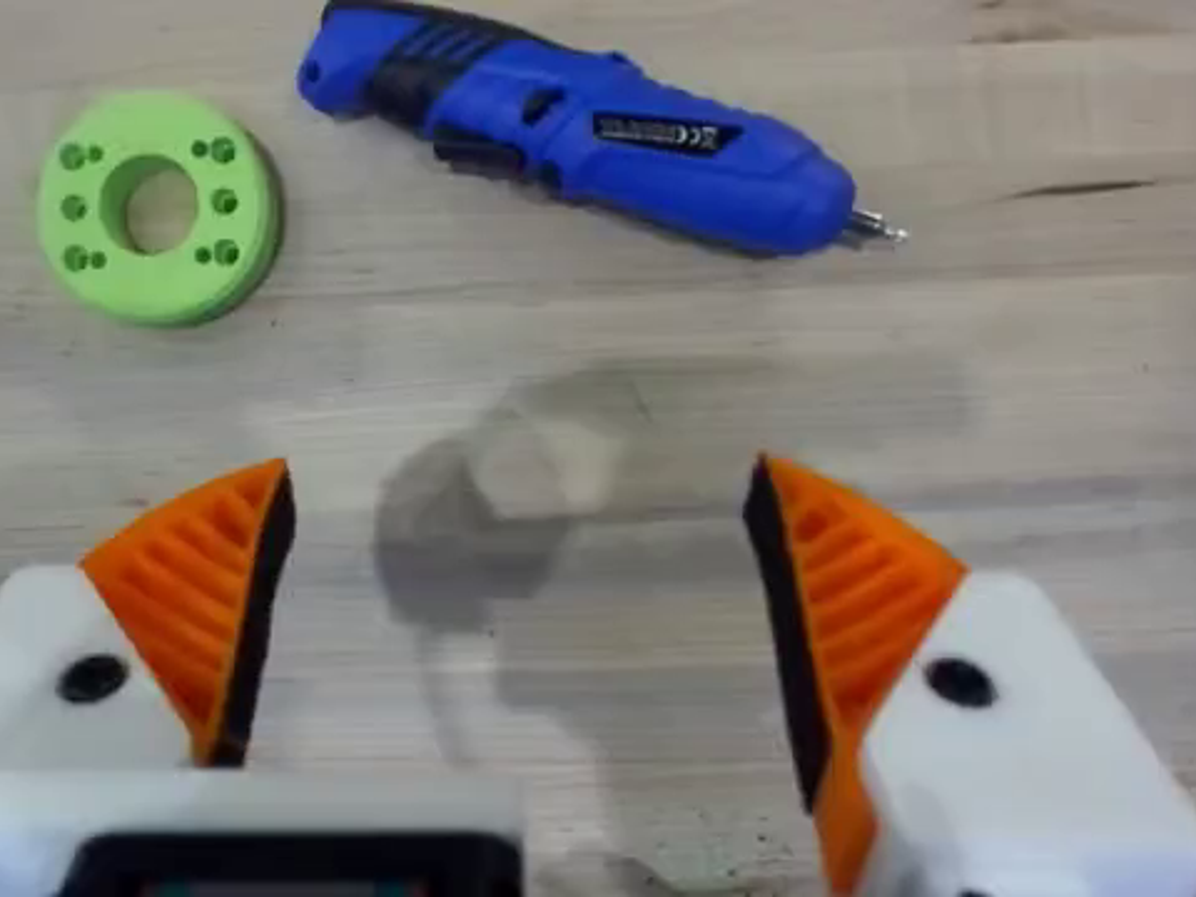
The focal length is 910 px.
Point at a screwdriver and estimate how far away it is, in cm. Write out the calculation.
Pixel: (534, 110)
Opposite edges: (311, 47), (853, 200)
Span in the image = √((853 - 311)² + (200 - 47)²) = 563 px
Actual span ≈ 20.1 cm
Distance = focal length · actual span / span in the image = 910 · 20.1 / 563 = 32.5 cm
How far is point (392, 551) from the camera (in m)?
0.361
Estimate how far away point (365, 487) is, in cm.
36.1
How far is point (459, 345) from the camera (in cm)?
36.0
